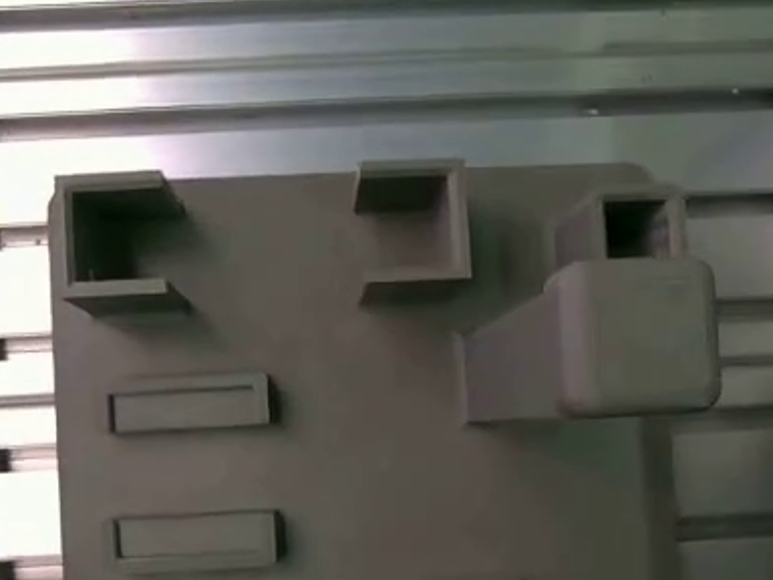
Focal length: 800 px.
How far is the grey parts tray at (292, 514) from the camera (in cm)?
28.5
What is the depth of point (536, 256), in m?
0.285
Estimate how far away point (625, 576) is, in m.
0.284
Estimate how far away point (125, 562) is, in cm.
26.6
